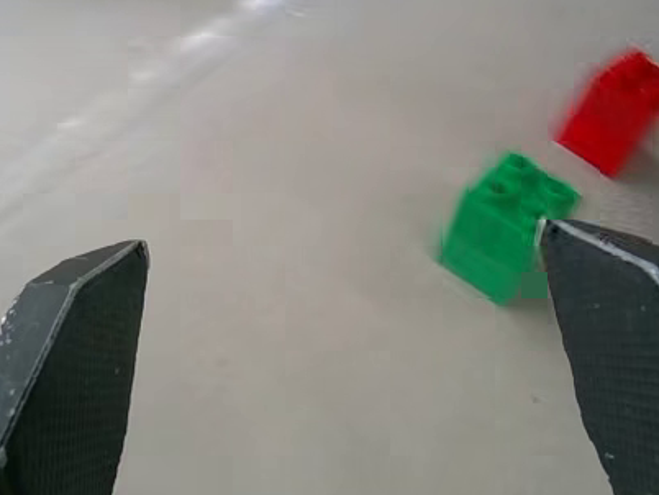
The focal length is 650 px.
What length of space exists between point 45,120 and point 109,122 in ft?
0.087

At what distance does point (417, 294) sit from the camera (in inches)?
9.10

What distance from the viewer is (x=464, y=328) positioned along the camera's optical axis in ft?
0.739

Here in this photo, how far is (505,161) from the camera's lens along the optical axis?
22.1 cm

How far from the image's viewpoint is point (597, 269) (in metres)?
0.087

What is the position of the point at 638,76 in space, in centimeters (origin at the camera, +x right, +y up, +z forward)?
(12.2, 6.8, 26.0)

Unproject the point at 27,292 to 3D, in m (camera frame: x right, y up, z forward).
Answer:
(-0.035, -0.005, 0.073)

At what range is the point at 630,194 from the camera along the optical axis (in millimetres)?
272

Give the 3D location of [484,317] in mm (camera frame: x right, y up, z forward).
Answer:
(53, -24, 229)

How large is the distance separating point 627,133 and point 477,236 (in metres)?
0.091

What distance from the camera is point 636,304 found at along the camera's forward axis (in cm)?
7.8

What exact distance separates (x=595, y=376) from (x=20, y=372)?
7.0 cm

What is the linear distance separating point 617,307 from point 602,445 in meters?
0.018

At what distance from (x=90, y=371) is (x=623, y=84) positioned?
24.7cm

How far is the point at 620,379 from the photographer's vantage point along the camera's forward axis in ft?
0.268

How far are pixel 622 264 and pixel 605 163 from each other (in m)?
0.212

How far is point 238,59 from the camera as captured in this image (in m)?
0.299

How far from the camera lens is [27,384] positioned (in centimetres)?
6.1
